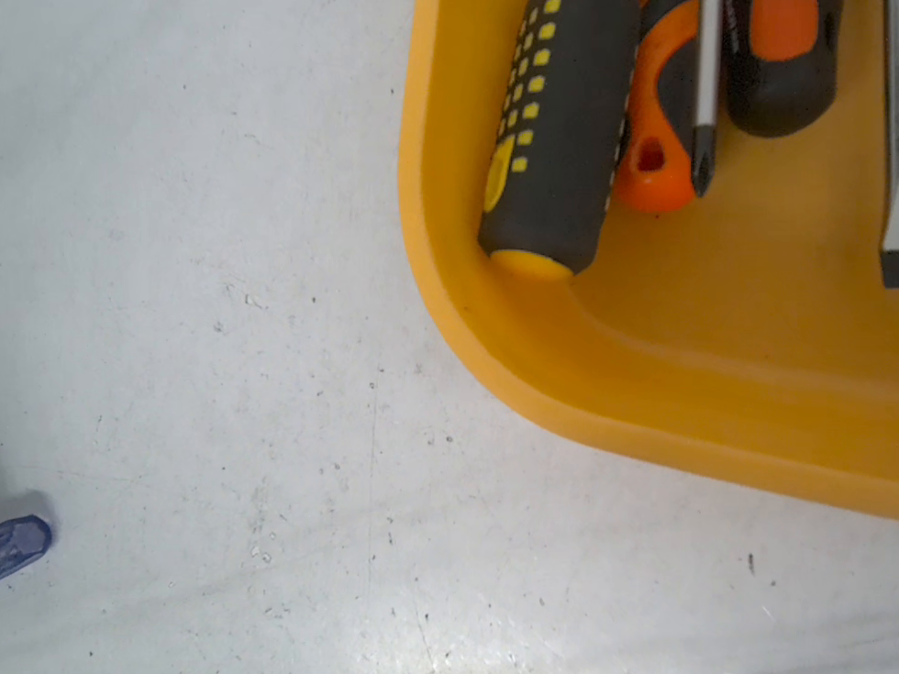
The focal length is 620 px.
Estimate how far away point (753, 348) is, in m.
0.159
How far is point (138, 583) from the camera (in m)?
0.243
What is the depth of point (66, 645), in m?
0.259
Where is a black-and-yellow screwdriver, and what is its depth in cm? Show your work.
Pixel: (561, 123)
Opposite edges: (514, 43), (632, 68)
Size in the image = √((632 - 514)² + (68 - 43)²) = 121 px
True size ≈ 2.7 cm
Distance = focal length × true size / size in the image = 620 × 2.7 / 121 = 13.8 cm
